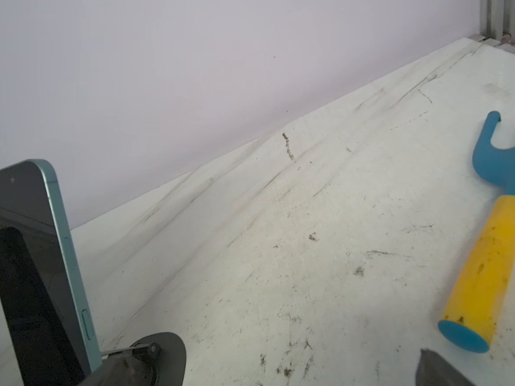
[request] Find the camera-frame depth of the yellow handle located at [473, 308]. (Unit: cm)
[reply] Roughly 16.3 centimetres.
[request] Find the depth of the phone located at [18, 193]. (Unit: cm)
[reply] Roughly 17.7 centimetres.
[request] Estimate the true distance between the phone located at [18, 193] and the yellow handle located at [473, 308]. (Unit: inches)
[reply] Roughly 10.6 inches.
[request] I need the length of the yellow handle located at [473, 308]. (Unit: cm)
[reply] Roughly 10.3 centimetres.
